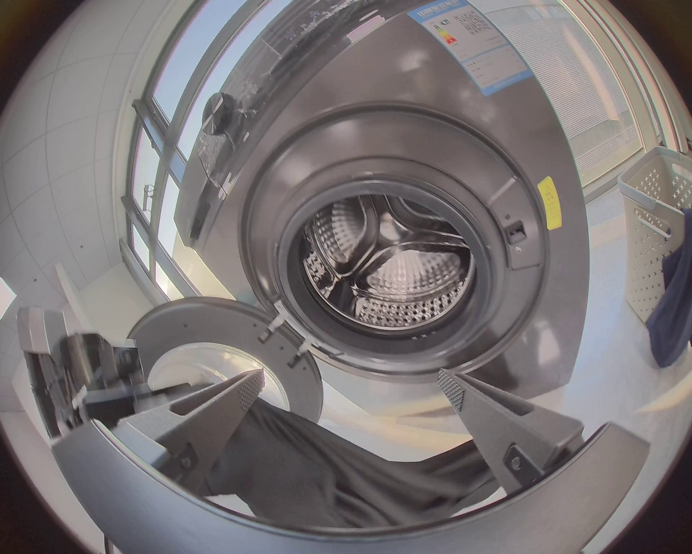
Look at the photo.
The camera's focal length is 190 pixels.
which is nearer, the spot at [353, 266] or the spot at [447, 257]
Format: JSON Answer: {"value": "spot at [447, 257]"}
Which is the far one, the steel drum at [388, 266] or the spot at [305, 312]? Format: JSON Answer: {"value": "steel drum at [388, 266]"}
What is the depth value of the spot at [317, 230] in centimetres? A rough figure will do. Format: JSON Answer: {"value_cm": 58}
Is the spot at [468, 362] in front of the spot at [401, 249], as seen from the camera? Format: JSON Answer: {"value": true}
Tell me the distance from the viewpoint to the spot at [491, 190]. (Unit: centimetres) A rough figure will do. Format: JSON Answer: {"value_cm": 15}
